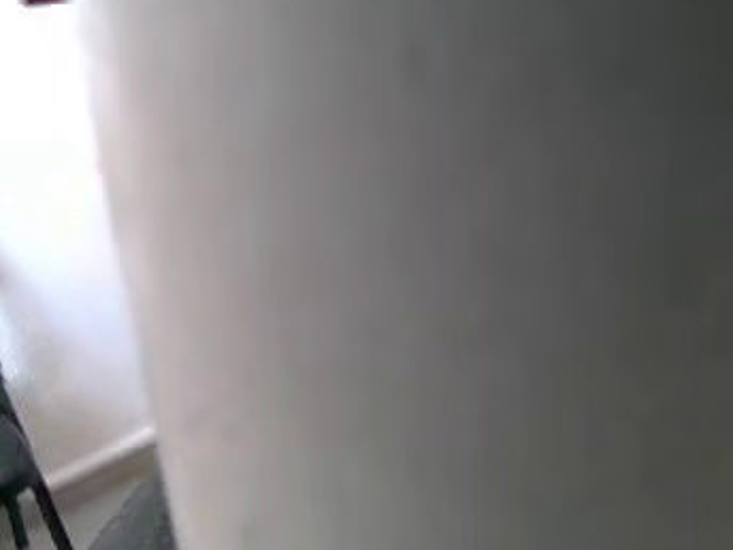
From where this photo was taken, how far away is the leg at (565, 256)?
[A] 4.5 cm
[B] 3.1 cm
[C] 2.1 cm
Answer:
[A]
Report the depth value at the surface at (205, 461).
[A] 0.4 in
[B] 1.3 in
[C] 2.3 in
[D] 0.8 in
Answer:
[C]
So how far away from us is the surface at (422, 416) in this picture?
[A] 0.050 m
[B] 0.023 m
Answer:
[A]
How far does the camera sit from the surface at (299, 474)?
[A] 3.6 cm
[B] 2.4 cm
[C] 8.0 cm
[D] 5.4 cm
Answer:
[D]
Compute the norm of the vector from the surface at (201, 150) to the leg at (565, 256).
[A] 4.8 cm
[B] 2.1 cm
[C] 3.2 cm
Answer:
[B]
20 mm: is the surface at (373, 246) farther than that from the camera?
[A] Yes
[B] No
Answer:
[A]
